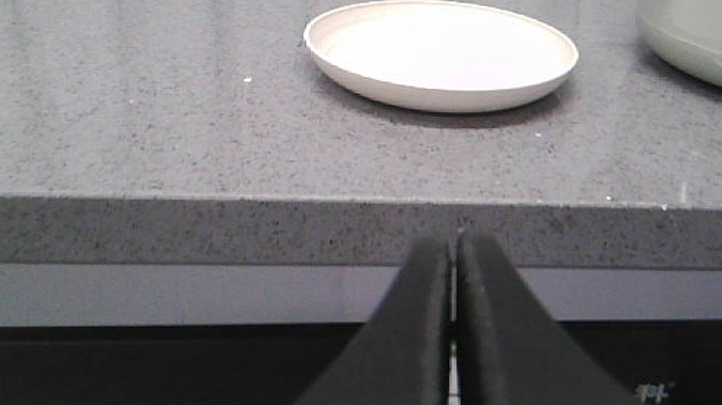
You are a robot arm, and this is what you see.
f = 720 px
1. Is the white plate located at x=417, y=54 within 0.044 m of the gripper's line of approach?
No.
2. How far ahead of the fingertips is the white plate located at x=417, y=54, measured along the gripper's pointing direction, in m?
0.423 m.
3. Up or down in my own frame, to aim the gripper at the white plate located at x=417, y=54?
Down.
